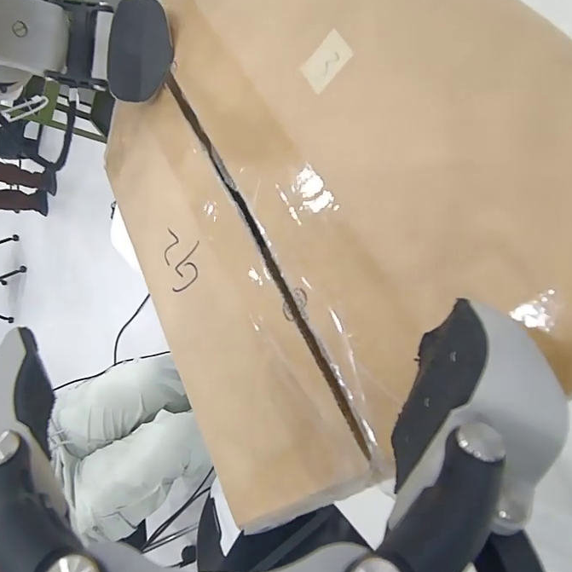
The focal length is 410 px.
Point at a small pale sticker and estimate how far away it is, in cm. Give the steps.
Position in the image: (328, 60)
Endpoints: (309, 82), (344, 40)
Size in the image = sqrt((344 - 309)^2 + (82 - 40)^2) = 55 px
Actual size ≈ 2.2 cm
Distance = focal length * actual size / size in the image = 410 * 2.2 / 55 = 16.4 cm
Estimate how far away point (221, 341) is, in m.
0.23
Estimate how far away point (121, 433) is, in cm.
95.4
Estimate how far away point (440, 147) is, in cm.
13.7
